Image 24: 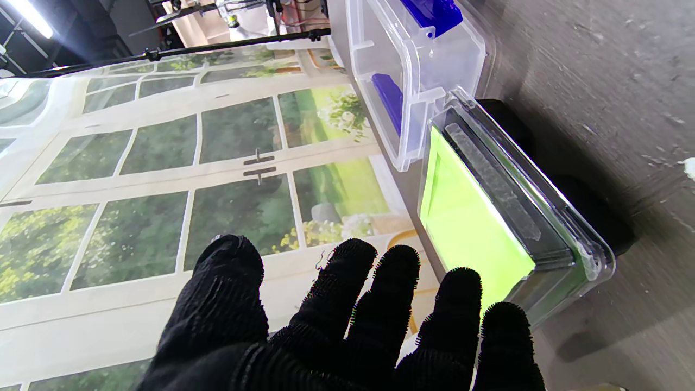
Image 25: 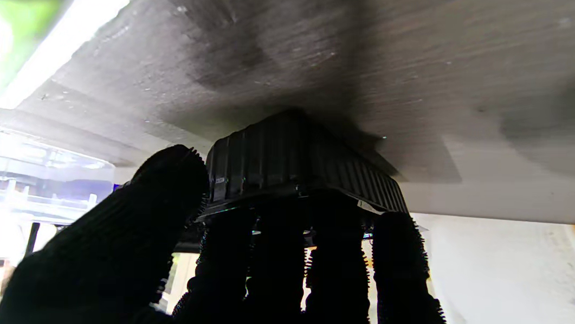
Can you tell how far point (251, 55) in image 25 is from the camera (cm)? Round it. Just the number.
8
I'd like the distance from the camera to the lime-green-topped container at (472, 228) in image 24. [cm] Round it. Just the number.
20
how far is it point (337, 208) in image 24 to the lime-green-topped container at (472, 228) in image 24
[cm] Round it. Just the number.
38
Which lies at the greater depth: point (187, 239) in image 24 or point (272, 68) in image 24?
point (272, 68) in image 24
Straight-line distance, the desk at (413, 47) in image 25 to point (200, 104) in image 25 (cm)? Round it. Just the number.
8
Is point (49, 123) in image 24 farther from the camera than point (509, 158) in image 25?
yes
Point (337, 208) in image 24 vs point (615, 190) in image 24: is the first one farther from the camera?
yes
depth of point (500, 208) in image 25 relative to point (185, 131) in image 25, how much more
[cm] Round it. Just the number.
9
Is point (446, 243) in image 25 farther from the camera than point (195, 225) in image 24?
no
